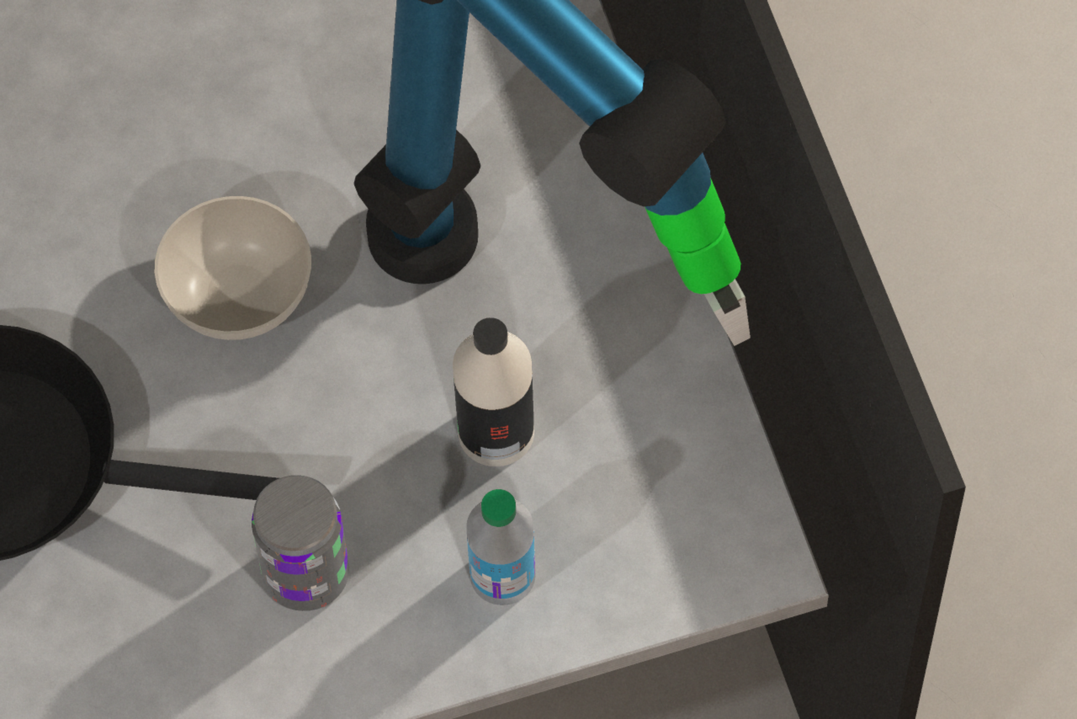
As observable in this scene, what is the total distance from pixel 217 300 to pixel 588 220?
35.8 centimetres

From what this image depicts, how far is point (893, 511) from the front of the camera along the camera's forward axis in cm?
323.6

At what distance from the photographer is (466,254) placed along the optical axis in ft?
10.849

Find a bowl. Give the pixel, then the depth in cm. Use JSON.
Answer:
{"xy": [233, 267], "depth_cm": 332.5}

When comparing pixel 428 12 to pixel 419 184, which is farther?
pixel 419 184

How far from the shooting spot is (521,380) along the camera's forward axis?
122.47 inches

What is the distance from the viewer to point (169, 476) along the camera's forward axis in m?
3.171

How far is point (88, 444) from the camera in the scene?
3.243 m

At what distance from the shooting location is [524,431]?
3195mm

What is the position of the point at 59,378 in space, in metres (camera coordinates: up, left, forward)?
(-0.017, 0.441, 3.261)

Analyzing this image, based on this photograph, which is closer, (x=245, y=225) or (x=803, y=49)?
(x=245, y=225)

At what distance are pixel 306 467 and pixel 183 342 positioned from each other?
0.578 feet

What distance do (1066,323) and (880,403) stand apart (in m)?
1.160

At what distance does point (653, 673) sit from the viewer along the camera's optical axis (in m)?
4.075

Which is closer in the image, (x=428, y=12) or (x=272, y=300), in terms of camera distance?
(x=428, y=12)

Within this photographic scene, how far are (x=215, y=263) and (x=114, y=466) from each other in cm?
24.5

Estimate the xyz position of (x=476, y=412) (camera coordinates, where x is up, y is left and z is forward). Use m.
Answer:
(-0.047, 0.055, 3.139)

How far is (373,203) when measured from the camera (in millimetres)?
3237
